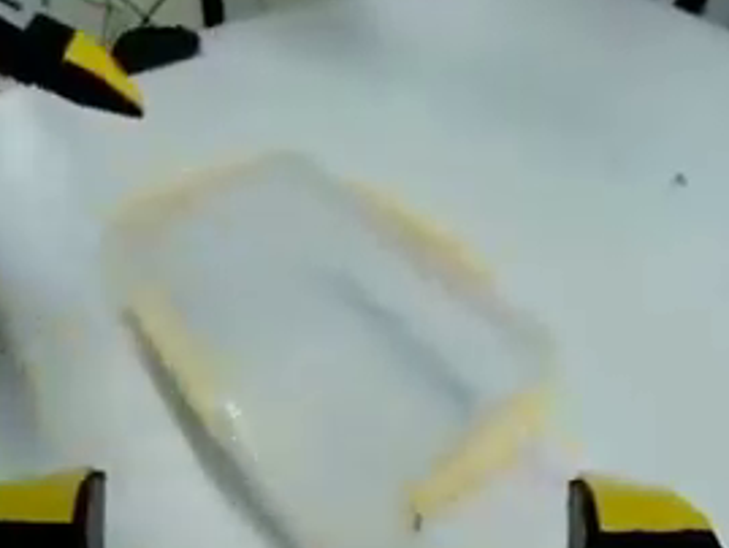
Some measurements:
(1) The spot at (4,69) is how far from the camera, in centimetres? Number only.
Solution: 21
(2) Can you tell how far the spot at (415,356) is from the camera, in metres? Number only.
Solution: 0.27
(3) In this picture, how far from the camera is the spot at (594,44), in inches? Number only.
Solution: 24
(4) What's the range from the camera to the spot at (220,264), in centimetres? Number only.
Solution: 31
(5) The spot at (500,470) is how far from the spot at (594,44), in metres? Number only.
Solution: 0.57
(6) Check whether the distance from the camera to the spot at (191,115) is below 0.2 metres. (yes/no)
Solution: no
